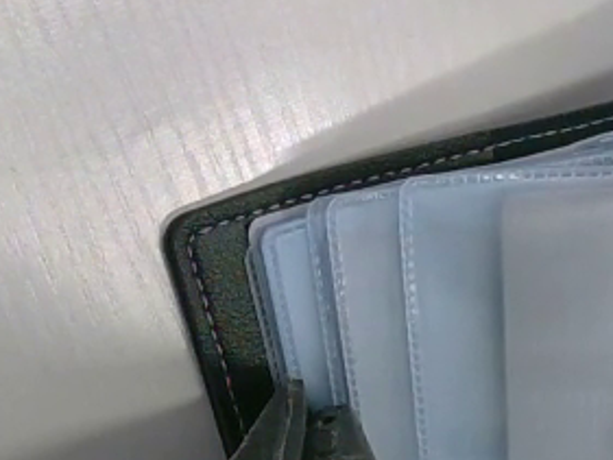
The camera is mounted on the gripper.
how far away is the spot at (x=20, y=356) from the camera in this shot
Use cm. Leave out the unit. 12.6
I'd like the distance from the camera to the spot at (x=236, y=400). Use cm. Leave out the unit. 14.2
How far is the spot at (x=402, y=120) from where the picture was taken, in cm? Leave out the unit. 15.6
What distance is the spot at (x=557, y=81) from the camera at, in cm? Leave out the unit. 17.4
